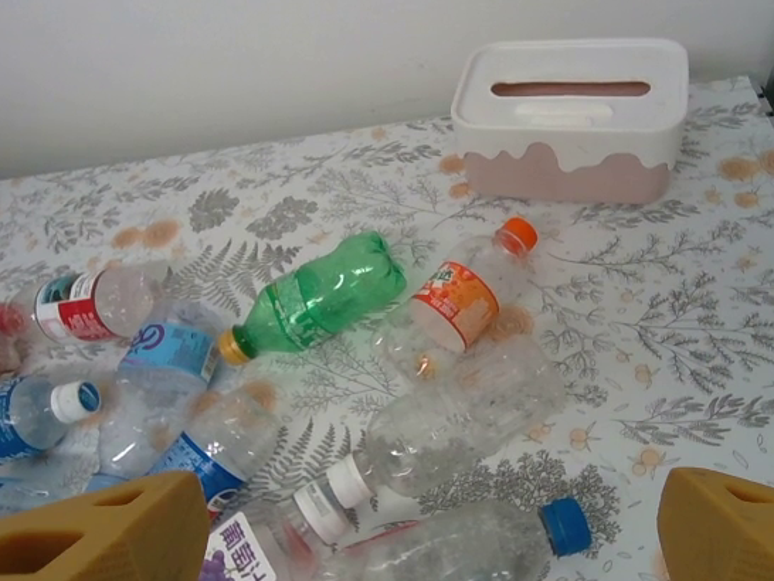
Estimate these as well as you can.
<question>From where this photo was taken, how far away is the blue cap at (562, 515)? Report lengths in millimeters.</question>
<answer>Close to 322 mm.</answer>
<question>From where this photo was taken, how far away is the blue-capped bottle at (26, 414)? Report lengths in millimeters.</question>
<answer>Close to 423 mm.</answer>
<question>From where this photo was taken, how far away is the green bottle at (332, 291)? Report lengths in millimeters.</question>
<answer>Close to 434 mm.</answer>
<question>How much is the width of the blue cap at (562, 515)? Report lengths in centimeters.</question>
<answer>Something like 2.4 cm.</answer>
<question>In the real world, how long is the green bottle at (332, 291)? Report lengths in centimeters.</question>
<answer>Around 15.9 cm long.</answer>
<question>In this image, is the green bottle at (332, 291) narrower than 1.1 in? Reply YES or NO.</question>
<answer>NO</answer>
